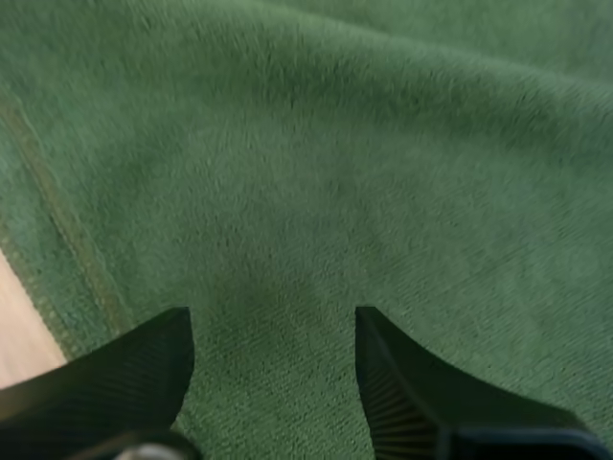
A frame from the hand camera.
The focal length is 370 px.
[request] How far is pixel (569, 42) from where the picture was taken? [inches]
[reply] Close to 7.8 inches.
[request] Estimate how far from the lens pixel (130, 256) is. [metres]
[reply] Close to 0.136 metres.
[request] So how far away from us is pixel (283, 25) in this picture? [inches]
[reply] Close to 5.9 inches.
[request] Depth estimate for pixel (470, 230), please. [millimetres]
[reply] Maybe 170 millimetres.
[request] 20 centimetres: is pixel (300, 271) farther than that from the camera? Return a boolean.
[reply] false
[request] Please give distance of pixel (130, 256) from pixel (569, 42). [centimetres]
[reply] My estimate is 24.2 centimetres.
